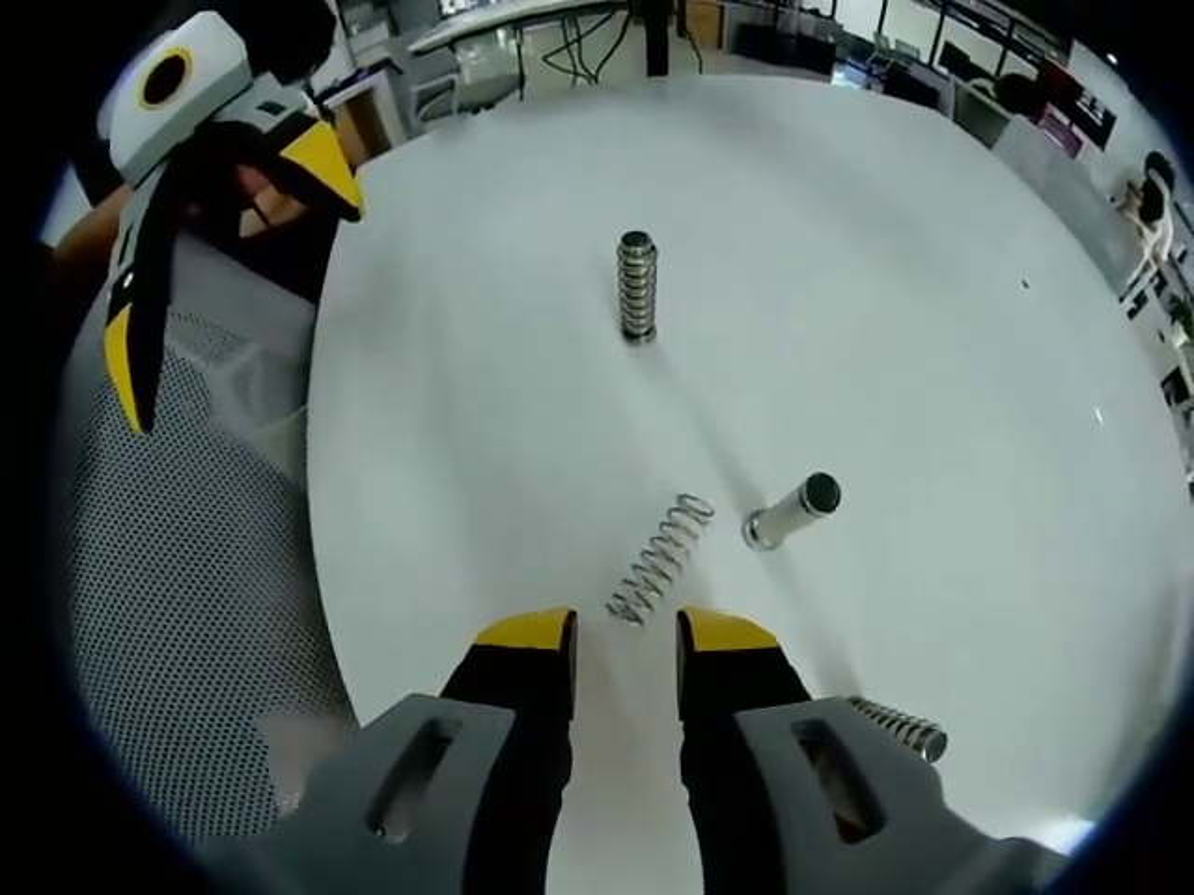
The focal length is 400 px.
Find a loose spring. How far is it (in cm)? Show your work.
Position in the image: (655, 556)
Edge pixels: (643, 548), (682, 574)
Span in the image = √((682 − 643)² + (574 − 548)²) = 47 px
Real span ≈ 1.8 cm
Depth = focal length × real span ÷ span in the image = 400 × 1.8 ÷ 47 = 15.3 cm
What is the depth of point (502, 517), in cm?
15.3
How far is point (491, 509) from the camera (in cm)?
15.4
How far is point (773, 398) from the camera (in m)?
0.165
